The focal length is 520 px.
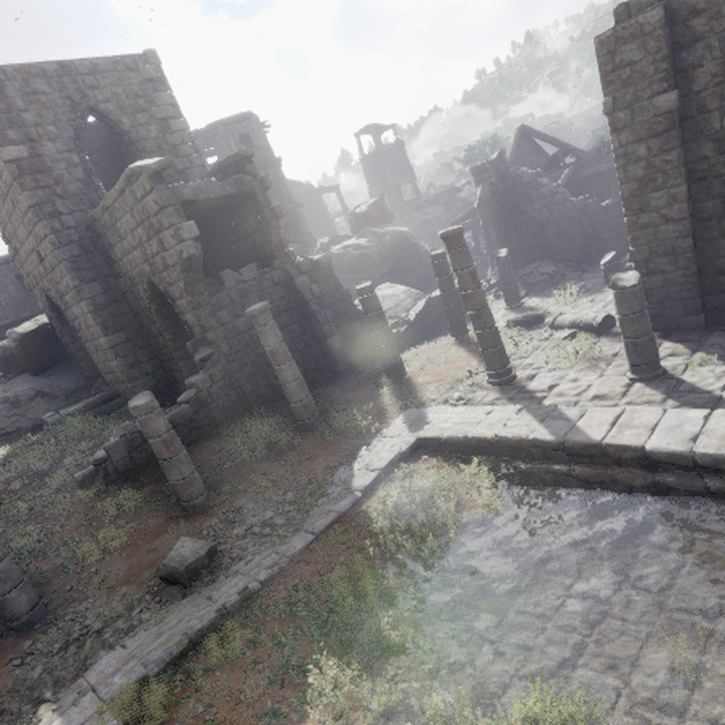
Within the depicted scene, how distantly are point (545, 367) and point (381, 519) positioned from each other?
658 cm

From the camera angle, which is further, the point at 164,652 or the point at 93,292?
the point at 93,292

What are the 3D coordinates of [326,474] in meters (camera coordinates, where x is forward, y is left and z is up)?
(11.15, 0.75, -2.48)

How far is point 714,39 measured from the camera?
994 centimetres

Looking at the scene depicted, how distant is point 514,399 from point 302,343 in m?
7.27

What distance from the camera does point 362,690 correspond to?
5952 millimetres

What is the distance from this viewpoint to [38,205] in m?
16.5

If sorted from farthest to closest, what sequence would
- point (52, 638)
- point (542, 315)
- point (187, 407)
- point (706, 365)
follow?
point (542, 315)
point (187, 407)
point (706, 365)
point (52, 638)

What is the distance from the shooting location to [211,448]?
13096 millimetres

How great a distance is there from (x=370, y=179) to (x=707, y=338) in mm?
48847

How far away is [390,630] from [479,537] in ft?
7.02

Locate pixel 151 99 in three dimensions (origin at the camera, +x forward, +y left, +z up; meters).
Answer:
(18.86, 7.07, 8.76)

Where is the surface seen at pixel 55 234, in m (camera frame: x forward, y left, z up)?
(16.71, 9.27, 3.79)

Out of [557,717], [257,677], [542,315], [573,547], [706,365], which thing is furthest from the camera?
[542,315]

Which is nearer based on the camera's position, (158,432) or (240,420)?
(158,432)

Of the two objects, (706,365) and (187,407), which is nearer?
(706,365)

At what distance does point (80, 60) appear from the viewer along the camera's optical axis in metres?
17.6

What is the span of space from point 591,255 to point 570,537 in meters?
18.4

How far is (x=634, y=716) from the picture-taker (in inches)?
180

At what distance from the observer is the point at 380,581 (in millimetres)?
7690

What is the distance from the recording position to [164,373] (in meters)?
18.4

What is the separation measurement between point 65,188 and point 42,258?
2.62 metres

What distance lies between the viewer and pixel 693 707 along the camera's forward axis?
4434mm
